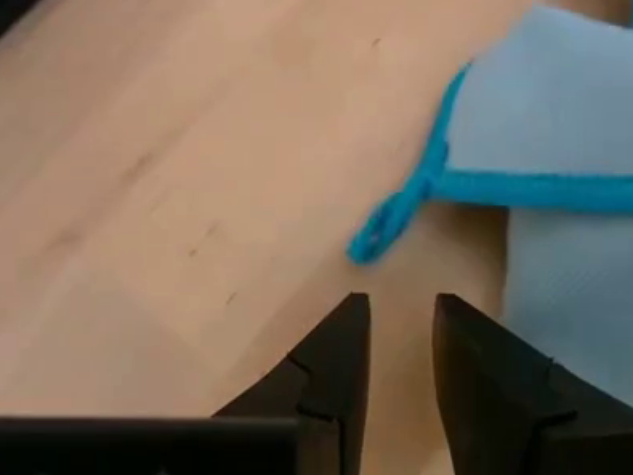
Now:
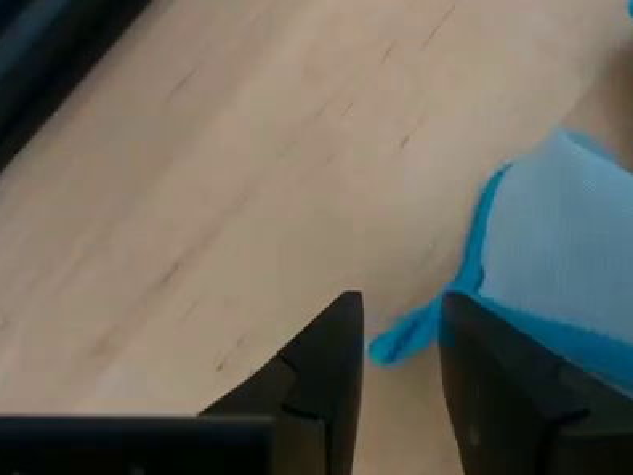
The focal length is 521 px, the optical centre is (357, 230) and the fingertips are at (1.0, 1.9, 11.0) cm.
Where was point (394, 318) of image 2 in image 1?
[369, 205]
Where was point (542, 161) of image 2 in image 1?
[520, 34]
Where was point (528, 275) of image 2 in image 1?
[502, 138]
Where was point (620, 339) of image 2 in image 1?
[612, 174]
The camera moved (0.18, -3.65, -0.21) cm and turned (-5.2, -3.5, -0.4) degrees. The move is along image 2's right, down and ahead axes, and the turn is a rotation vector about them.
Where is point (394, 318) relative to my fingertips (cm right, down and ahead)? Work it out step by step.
In image 1: (369, 205)
Lens distortion: small
With the camera's turn undone = (369, 205) rotated by (5.2, 3.5, 0.4) degrees = (402, 157)
Shift in y = 157 - 318 = -161 px
Pixels from centre = 157 - 230 = -73 px
Depth = (focal length * move down - pixels from centre * move ahead) / shift = (521 * (-3.65) - (-73) * (-0.21)) / (-161) = (-1901.65 - 15.33) / (-161) = -1916.98 / (-161) = 11.9 cm
Right of the camera = (x - centre x) * depth / focal length = (394 - 357) * 11.9 / 521 = 0.8 cm
Down from the camera = (y - centre y) * depth / focal length = (318 - 230) * 11.9 / 521 = 2.0 cm
From the fingertips = (right, down, depth) - fingertips = (0.8, 2.0, 11.9) - (1.0, 1.9, 11.0) = (-0.2, 0.1, 0.9) cm
If I closed now, would that point be between the fingertips? maybe
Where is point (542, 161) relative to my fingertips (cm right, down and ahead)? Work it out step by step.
In image 1: (520, 34)
Lens distortion: small
With the camera's turn undone = (520, 34) rotated by (5.2, 3.5, 0.4) degrees = (565, -26)
Shift in y = -26 - 161 = -187 px
Pixels from centre = -26 - 230 = -256 px
Depth = (focal length * move down - pixels from centre * move ahead) / shift = (521 * (-3.65) - (-256) * (-0.21)) / (-187) = (-1901.65 - 53.76) / (-187) = -1955.41 / (-187) = 10.5 cm
Right of the camera = (x - centre x) * depth / focal length = (542 - 357) * 10.5 / 521 = 3.7 cm
Down from the camera = (y - centre y) * depth / focal length = (161 - 230) * 10.5 / 521 = -1.4 cm
From the fingertips = (right, down, depth) - fingertips = (3.7, -1.4, 10.5) - (1.0, 1.9, 11.0) = (2.7, -3.3, -0.5) cm
If I closed now, would that point be between the fingertips? no
